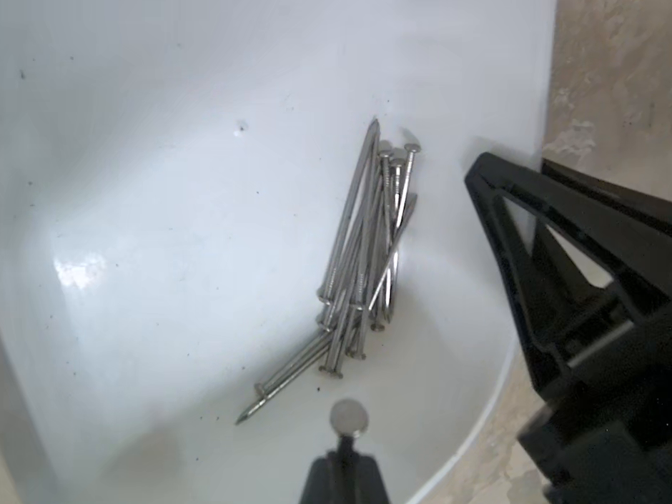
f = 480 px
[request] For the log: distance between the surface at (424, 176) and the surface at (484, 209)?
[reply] 3.7 cm.
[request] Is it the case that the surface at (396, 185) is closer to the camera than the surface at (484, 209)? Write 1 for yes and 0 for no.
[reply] 0
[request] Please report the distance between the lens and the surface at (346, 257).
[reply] 21.8 cm.
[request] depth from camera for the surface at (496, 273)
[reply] 19.6 cm.
